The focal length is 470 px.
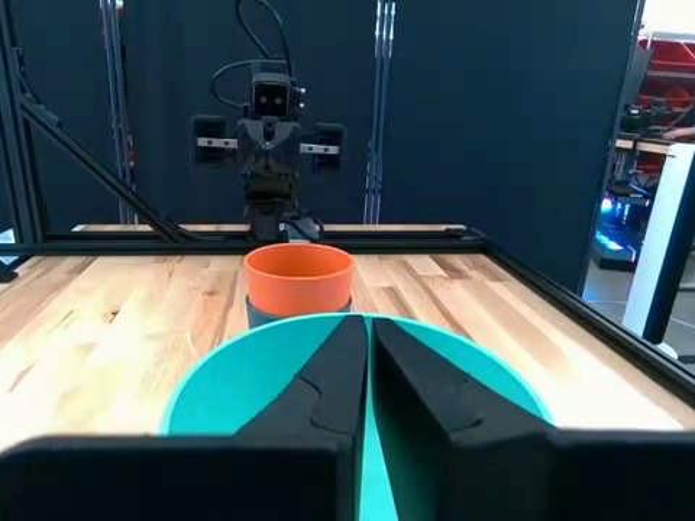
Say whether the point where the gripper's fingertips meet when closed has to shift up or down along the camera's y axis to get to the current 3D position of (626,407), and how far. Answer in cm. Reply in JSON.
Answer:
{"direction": "down", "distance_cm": 10.7}

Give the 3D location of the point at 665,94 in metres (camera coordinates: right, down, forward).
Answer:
(2.203, -1.151, 3.343)

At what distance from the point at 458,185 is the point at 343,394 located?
164.4 centimetres

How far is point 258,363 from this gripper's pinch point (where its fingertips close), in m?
0.134

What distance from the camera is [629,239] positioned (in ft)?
10.424

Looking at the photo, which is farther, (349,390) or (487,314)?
(487,314)

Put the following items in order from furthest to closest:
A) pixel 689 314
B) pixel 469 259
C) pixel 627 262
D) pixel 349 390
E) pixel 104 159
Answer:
pixel 627 262
pixel 689 314
pixel 104 159
pixel 469 259
pixel 349 390

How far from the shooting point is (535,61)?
151.1 centimetres

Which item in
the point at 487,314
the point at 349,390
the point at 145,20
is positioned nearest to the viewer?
the point at 349,390

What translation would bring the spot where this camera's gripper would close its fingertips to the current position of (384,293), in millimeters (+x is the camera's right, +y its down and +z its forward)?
(43, 25, 523)

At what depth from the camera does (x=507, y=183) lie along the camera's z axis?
64.57 inches

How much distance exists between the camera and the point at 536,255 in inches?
68.07

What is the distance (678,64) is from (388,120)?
2858 millimetres

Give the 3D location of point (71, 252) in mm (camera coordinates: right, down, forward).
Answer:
(-436, -12, 716)

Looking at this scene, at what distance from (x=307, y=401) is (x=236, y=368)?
0.542 ft

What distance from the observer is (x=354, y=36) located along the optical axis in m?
1.469

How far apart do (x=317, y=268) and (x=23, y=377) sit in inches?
11.41

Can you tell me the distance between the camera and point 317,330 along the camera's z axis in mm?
248

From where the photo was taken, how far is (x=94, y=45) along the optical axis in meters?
1.425

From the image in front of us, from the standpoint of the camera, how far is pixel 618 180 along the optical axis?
10.690ft

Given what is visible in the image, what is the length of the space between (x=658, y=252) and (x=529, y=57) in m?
0.910

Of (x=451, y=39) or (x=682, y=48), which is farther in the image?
(x=682, y=48)

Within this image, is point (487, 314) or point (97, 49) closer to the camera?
point (487, 314)

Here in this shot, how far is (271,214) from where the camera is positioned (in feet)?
2.424

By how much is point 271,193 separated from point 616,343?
501 millimetres

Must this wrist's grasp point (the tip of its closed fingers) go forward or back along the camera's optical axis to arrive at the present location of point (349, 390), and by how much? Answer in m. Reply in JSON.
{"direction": "back", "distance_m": 0.041}

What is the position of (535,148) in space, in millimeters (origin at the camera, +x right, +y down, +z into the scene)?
(627, -376, 1601)
